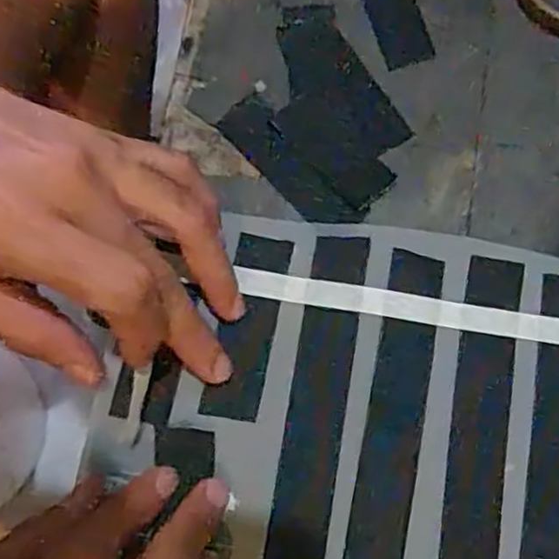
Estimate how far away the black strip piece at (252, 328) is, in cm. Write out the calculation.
Opposite edges: (268, 237), (226, 418)
Physical size ≈ 8.4 cm
Size in the image = √((268 - 226)² + (418 - 237)²) = 186 px
Focal length ≈ 680 px
Depth = focal length · physical size / size in the image = 680 · 8.4 / 186 = 30.7 cm
